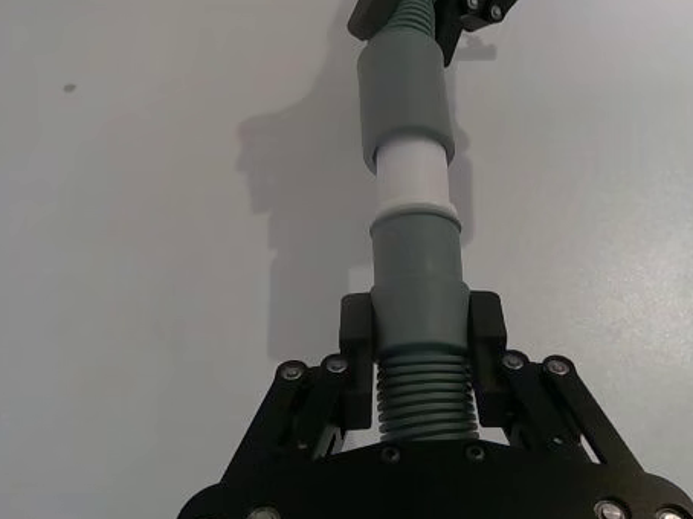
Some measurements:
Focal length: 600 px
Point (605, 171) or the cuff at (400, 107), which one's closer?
Going with the cuff at (400, 107).
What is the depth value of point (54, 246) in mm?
256 millimeters, roughly.
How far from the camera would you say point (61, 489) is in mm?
Depth: 206 millimeters.
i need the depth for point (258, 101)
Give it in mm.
I'd estimate 292 millimeters.
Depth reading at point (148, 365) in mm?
Somewhere near 229 millimeters.
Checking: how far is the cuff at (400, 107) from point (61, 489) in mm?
Just about 165 millimeters.
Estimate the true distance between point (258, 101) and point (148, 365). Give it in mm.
That's roughly 135 millimeters.
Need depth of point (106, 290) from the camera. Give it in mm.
Its depth is about 245 millimeters.
